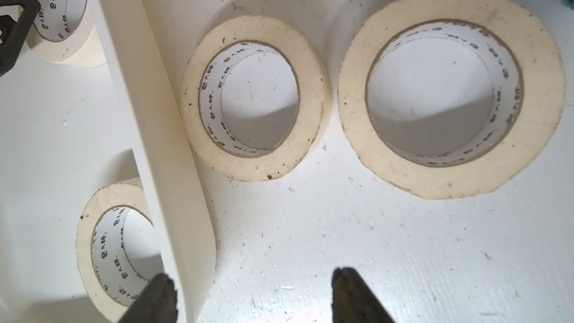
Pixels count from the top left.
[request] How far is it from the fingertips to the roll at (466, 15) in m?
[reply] 0.181
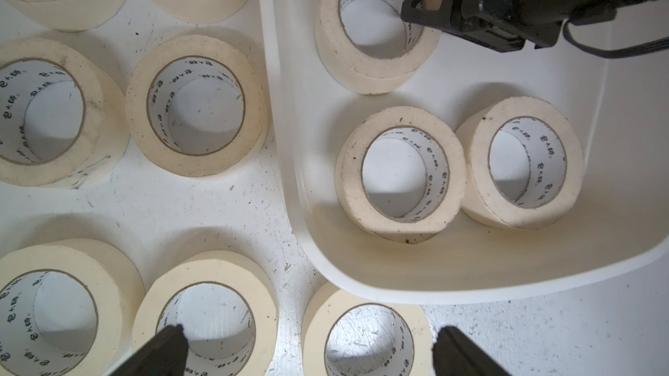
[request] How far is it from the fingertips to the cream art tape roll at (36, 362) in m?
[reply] 0.269
